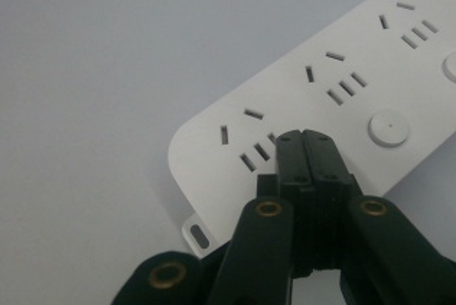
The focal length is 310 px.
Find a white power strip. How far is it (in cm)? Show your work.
Location: (391, 77)
Opposite edges: (328, 28), (418, 162)
Size in pixels = sqrt((418 - 328)^2 + (162 - 28)^2) = 161 px
Actual size: about 6.6 cm
Distance from the camera = focal length * actual size / size in pixels = 310 * 6.6 / 161 = 12.7 cm
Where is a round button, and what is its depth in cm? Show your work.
Location: (388, 126)
Opposite edges: (368, 128), (409, 128)
Size in pixels = 409 - 368 = 41 px
Actual size: about 1.5 cm
Distance from the camera = focal length * actual size / size in pixels = 310 * 1.5 / 41 = 11.3 cm
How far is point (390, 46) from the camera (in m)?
0.13
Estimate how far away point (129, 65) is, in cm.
16.9
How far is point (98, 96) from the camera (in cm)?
16.3
